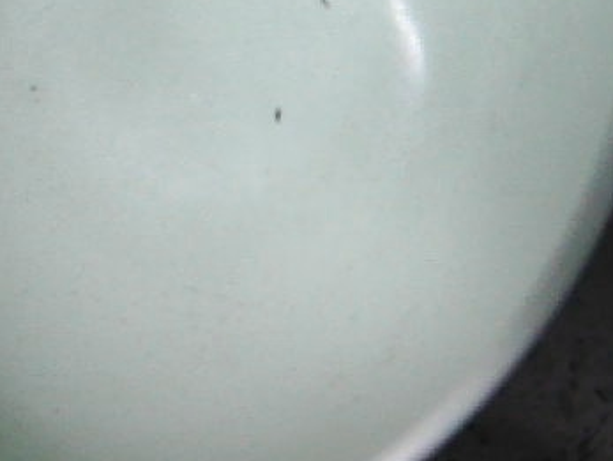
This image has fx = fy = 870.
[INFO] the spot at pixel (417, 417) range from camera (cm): 8.5
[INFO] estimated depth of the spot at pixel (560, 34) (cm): 10.3
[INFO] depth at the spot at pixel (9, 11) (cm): 14.8
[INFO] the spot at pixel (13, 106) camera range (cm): 14.7
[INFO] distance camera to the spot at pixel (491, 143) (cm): 11.4
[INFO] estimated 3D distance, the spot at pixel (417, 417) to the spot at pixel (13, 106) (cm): 9.4
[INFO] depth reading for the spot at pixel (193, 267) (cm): 13.7
